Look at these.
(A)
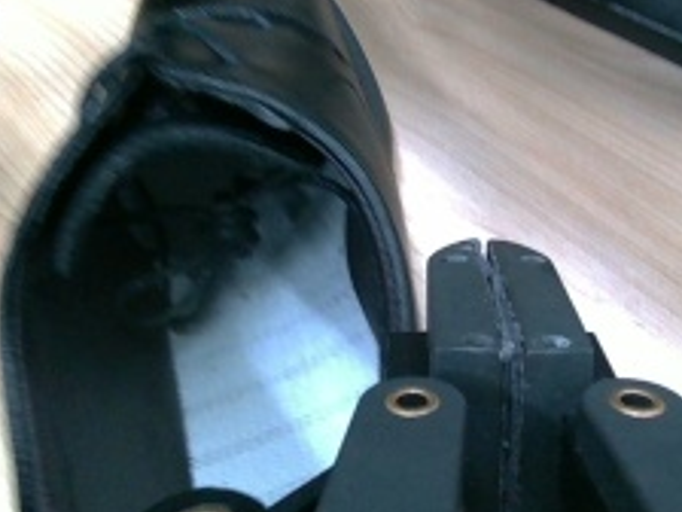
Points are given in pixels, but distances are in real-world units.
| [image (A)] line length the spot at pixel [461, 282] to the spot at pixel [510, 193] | 13.7 cm. |
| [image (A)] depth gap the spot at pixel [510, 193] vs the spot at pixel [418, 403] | 15.0 cm. |
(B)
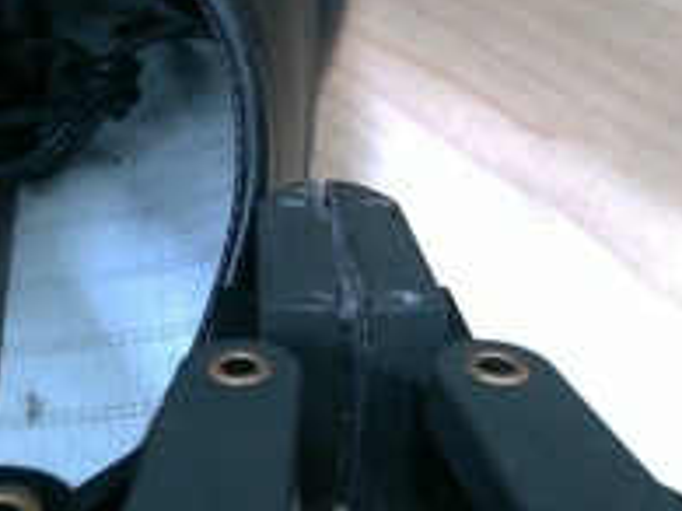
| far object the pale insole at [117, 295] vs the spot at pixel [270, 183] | The pale insole at [117, 295]. |
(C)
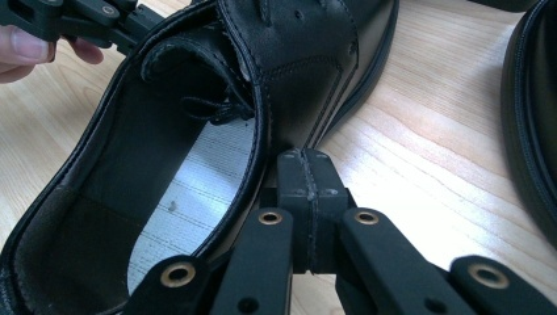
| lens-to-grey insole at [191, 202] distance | 18.4 cm. |
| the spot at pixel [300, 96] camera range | 10.9 cm. |
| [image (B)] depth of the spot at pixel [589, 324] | 17.4 cm. |
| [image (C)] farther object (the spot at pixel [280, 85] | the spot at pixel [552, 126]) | The spot at pixel [552, 126]. |
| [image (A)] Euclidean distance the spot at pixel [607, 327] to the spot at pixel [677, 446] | 13.9 cm. |
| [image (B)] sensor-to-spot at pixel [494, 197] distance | 18.7 cm. |
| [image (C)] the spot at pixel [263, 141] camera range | 9.7 cm. |
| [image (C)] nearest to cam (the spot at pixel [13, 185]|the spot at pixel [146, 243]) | The spot at pixel [146, 243]. |
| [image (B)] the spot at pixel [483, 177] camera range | 19.0 cm. |
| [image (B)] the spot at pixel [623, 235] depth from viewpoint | 18.0 cm. |
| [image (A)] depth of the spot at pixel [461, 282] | 9.4 cm. |
